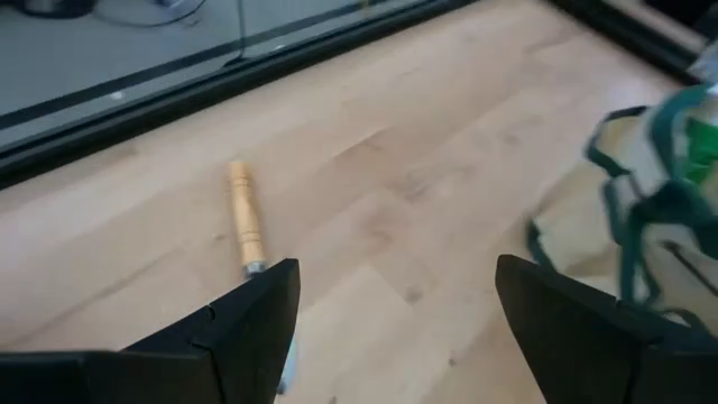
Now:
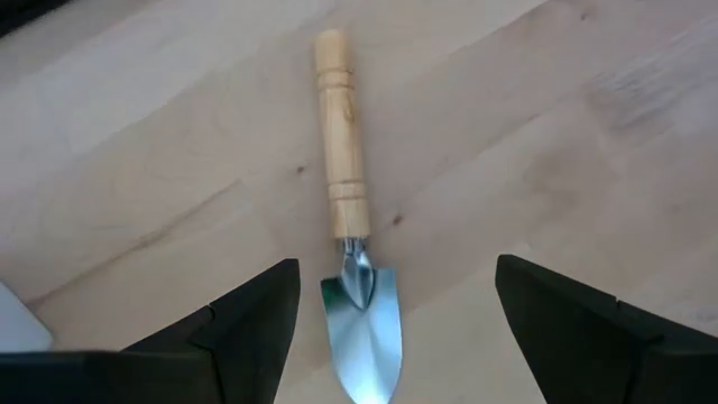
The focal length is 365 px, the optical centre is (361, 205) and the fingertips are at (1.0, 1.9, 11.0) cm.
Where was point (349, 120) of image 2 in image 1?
[249, 201]
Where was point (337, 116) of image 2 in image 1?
[242, 199]
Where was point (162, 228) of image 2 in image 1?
[119, 280]
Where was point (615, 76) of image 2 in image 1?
[400, 174]
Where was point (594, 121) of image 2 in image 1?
[394, 196]
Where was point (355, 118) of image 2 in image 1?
[252, 201]
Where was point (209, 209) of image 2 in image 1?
[156, 265]
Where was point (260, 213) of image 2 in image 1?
[192, 265]
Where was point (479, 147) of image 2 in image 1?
[330, 214]
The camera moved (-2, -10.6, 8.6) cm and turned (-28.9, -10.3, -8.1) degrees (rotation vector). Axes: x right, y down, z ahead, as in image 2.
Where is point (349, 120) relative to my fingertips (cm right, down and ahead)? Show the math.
Match in image 1: (249, 201)
Lens distortion: small
Corrected for the turn = (249, 201) rotated by (28.9, 10.3, 8.1) degrees = (323, -11)
Disparity in y = -11 - 120 = -131 px
Pixels from centre = -11 - 205 = -216 px
Depth = (focal length × move down - pixels from centre × move ahead) / disparity = (365 × (-10.6) - (-216) × 8.6) / (-131) = (-3869 - (-1857.6)) / (-131) = -2011.4 / (-131) = 15.4 cm
Right of the camera = (x - centre x) × depth / focal length = (349 - 361) × 15.4 / 365 = -0.5 cm
Down from the camera = (y - centre y) × depth / focal length = (120 - 205) × 15.4 / 365 = -3.6 cm
Offset = (right, down, depth) - fingertips = (-0.5, -3.6, 15.4) - (1.0, 1.9, 11.0) = (-1.5, -5.5, 4.4) cm
Between the fingers? no
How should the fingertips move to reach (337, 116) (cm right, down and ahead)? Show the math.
Match in image 1: (242, 199)
Lens distortion: small
Corrected for the turn = (242, 199) rotated by (28.9, 10.3, 8.1) degrees = (316, -14)
Disparity in y = -14 - 116 = -130 px
Pixels from centre = -14 - 205 = -219 px
Depth = (focal length × move down - pixels from centre × move ahead) / disparity = (365 × (-10.6) - (-219) × 8.6) / (-130) = (-3869 - (-1883.4)) / (-130) = -1985.6 / (-130) = 15.3 cm
Right of the camera = (x - centre x) × depth / focal length = (337 - 361) × 15.3 / 365 = -1.0 cm
Down from the camera = (y - centre y) × depth / focal length = (116 - 205) × 15.3 / 365 = -3.7 cm
Offset = (right, down, depth) - fingertips = (-1.0, -3.7, 15.3) - (1.0, 1.9, 11.0) = (-2.0, -5.6, 4.3) cm
Between the fingers? no
